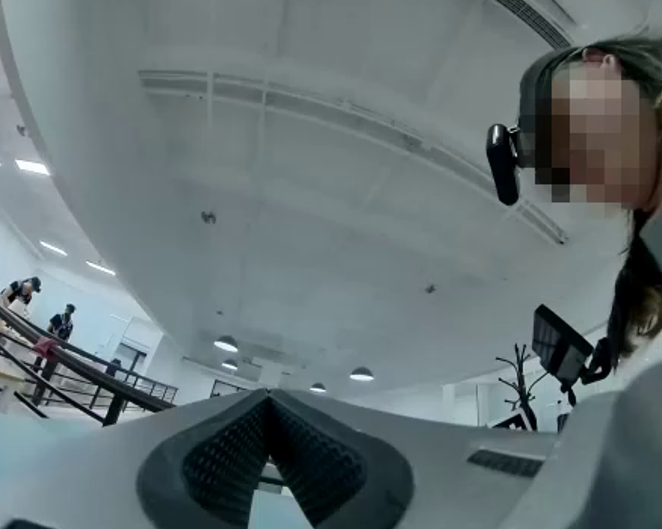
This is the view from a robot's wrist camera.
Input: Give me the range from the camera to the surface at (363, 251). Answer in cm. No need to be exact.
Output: 344 cm
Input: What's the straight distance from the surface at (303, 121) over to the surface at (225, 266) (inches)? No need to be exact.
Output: 115 in
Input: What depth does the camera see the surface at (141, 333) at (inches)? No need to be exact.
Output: 165 in
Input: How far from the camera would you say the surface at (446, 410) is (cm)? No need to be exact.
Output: 385 cm
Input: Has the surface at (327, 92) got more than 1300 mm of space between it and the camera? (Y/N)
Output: Y
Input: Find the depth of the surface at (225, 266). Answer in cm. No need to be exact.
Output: 397 cm
